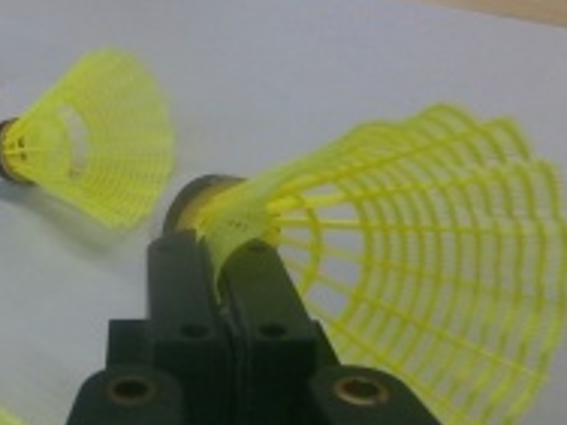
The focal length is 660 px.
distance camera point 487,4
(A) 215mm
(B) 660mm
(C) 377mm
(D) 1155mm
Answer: C
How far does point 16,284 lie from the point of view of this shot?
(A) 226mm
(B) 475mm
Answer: A
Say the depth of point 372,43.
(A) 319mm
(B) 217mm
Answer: A
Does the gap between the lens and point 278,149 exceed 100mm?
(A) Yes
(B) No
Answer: A
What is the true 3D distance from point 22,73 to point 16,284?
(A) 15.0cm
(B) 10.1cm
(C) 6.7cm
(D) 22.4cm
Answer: A
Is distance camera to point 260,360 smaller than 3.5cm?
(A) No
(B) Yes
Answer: A
